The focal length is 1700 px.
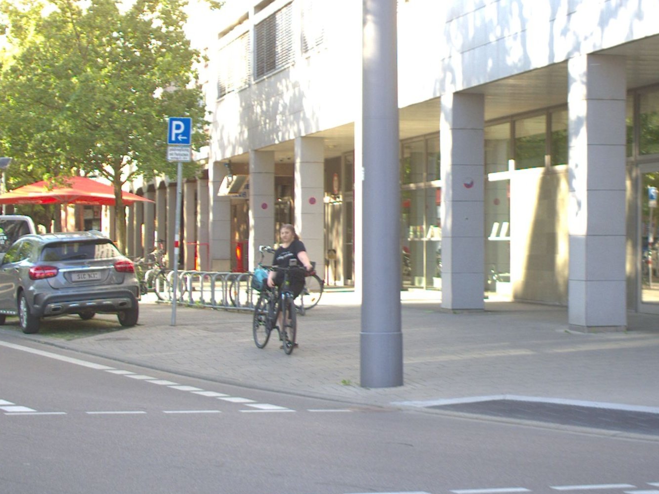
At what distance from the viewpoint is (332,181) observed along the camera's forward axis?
4016 cm

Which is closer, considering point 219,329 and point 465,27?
point 219,329

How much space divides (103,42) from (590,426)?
33.2 m

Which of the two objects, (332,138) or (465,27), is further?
(332,138)

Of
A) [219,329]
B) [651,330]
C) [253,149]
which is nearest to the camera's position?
[651,330]

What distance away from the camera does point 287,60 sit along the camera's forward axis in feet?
141

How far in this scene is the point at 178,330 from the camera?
2164 centimetres

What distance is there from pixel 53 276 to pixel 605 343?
1026cm

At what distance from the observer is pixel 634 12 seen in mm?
21315

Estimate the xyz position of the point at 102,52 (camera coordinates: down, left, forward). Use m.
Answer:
(-4.65, 5.45, 40.73)

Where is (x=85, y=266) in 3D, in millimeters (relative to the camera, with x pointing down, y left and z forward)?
(284, 3699, 25696)

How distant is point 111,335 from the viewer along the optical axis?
21404mm

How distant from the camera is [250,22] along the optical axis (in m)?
49.0

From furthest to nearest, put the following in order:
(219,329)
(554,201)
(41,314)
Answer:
(554,201) > (41,314) > (219,329)

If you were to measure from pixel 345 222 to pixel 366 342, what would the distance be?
3042cm

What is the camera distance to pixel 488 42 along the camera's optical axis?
2703cm

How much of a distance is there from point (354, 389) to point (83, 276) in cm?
1150

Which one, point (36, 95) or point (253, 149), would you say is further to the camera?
point (253, 149)

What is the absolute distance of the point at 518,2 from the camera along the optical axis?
1003 inches

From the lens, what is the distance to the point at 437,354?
58.6 feet

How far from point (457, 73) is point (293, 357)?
11.7 metres

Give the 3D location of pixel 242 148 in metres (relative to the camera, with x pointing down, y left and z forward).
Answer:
(-2.94, 2.60, 51.10)

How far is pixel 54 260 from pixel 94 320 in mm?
2306
